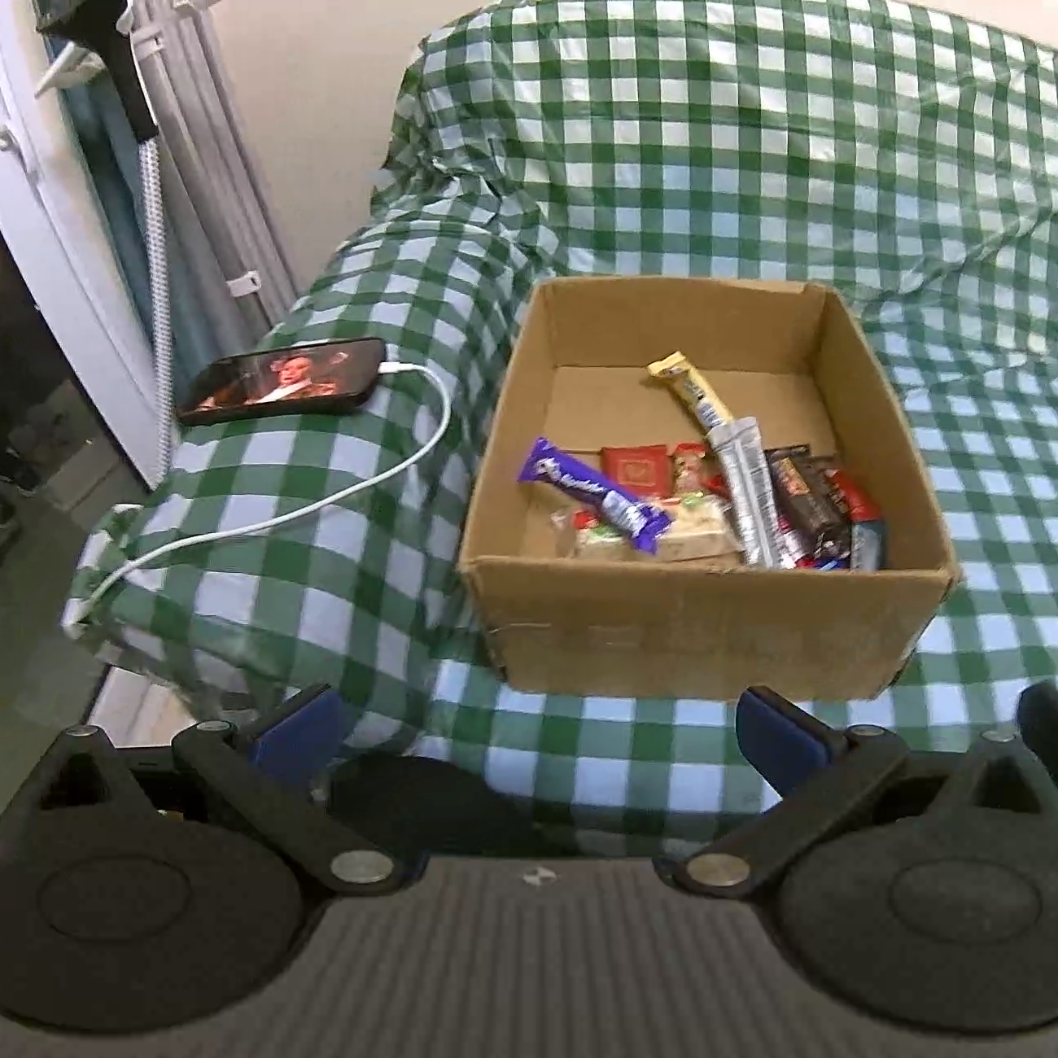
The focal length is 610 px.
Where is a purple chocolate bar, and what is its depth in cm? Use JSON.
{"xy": [601, 494], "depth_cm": 40.2}
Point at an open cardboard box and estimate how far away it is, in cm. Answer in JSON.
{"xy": [712, 627], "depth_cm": 32.5}
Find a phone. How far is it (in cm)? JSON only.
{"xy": [287, 391], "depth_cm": 38.8}
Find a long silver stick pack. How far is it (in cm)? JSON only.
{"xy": [748, 492], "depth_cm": 43.2}
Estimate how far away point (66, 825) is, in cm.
5.2
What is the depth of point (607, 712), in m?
0.390
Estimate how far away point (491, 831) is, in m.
0.339
